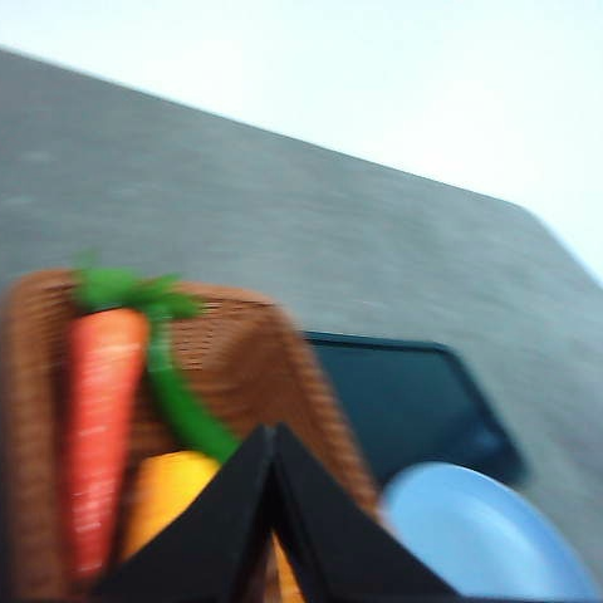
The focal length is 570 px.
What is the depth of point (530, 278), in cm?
91.4
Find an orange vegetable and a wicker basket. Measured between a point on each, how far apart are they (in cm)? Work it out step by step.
Orange vegetable: pixel (109, 338), depth ~ 32.1 cm
Wicker basket: pixel (250, 364), depth ~ 42.0 cm
Offset across the image ~ 7.9 cm
Depth offset = 42.0 - 32.1 = 9.9 cm
Total distance = sqrt(offset across the image**2 + depth offset**2) = sqrt(7.9**2 + 9.9**2) = 12.7 cm
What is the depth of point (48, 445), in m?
0.266
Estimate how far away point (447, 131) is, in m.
0.955
